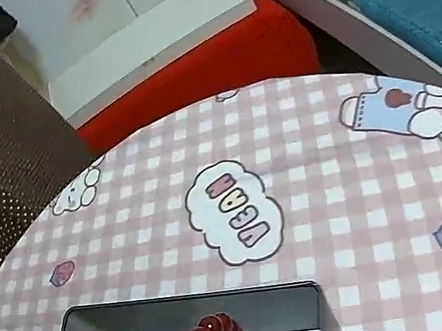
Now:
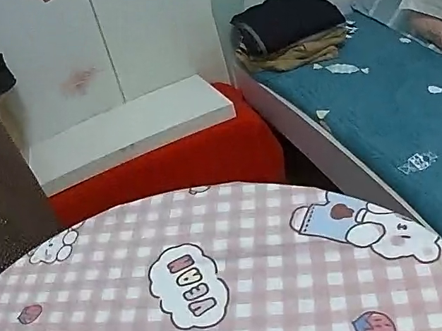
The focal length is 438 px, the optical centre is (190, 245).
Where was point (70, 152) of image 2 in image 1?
[89, 79]
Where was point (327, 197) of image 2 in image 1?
[378, 83]
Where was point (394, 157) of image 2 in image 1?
[434, 31]
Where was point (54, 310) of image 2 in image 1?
[87, 265]
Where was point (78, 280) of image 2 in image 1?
[108, 225]
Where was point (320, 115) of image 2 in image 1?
out of view
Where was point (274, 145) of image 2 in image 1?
[303, 33]
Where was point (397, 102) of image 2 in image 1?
out of view
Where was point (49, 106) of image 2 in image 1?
[59, 39]
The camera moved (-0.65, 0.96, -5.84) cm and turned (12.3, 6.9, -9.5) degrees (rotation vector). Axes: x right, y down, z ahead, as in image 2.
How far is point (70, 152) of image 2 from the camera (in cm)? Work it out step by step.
In image 1: (89, 79)
Lens distortion: too large to triangulate
Depth ~ 126.4 cm
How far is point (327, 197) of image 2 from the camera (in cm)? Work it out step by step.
In image 1: (378, 83)
Lens distortion: too large to triangulate
Depth ~ 39.0 cm
